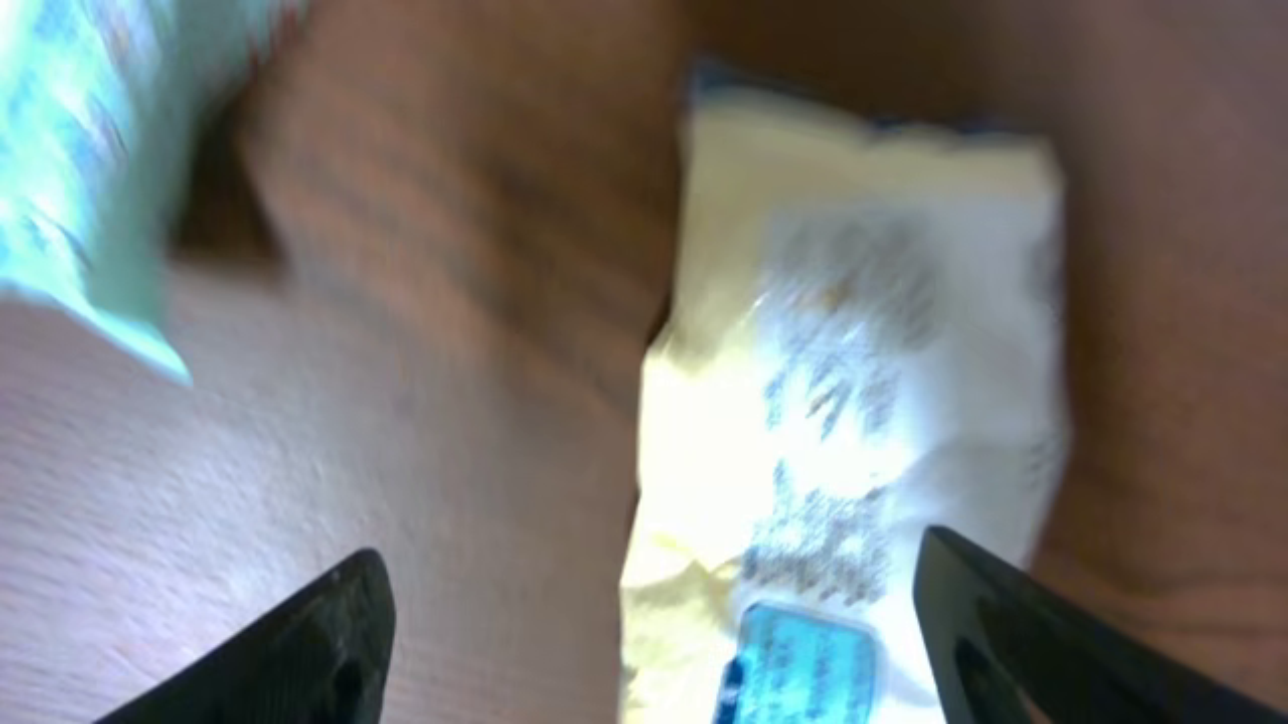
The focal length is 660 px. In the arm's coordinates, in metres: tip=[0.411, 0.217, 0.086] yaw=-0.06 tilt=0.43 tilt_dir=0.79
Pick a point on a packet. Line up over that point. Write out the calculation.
Packet: at (117, 67)
Going straight down, the gripper lands at: (544, 448)
Gap right in the picture ≈ -0.076 m
Gap up in the picture ≈ 0.081 m
Picture right, in the arm's axes = (cos(yaw), sin(yaw)) = (cos(-0.06), sin(-0.06)) = (0.998, -0.060)
Picture up, in the arm's axes = (-sin(yaw), cos(yaw)) = (0.060, 0.998)
Move = gap right * picture right + gap up * picture up = -0.076 * (0.998, -0.060) + 0.081 * (0.060, 0.998) = (-0.071, 0.085) m
New position = tip + move = (0.411, 0.217) + (-0.071, 0.085) = (0.340, 0.302) m
Length of the move = sqrt((-0.071)^2 + 0.085^2) = 0.111 m
Lined up before moving (within 0.02 m)? 0.111 >= 0.02, so no
